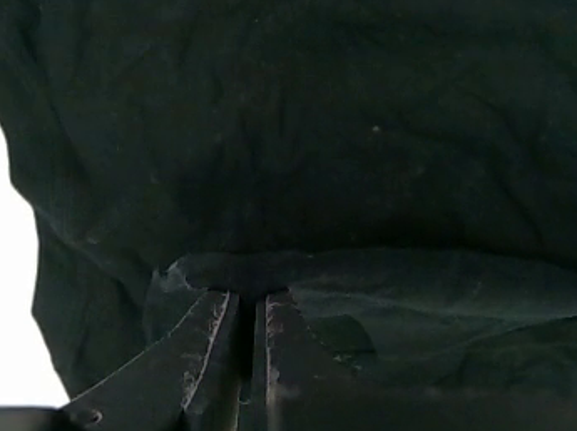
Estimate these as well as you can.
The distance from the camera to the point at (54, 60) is 29 cm.
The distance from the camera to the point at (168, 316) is 31 cm.
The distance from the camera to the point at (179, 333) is 11 cm.
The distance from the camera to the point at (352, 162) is 30 cm.
